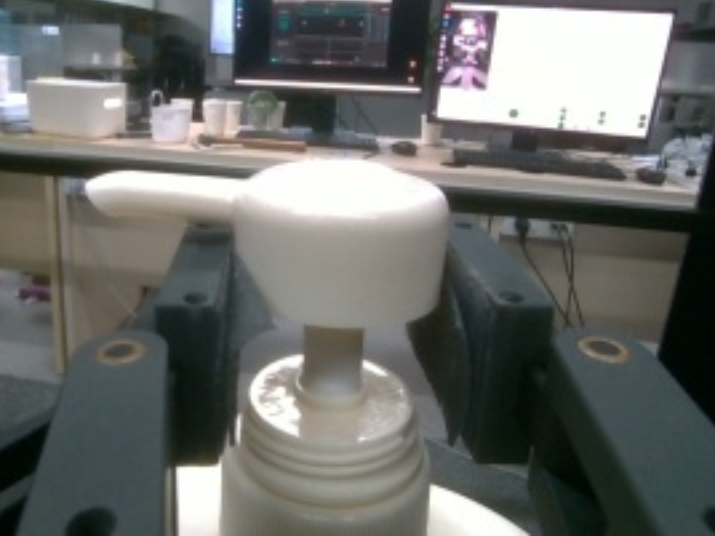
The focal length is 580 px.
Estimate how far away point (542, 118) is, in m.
1.654
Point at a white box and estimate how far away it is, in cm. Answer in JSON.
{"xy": [76, 105], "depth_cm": 156.9}
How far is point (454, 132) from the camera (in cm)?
175.5
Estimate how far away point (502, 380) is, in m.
0.076
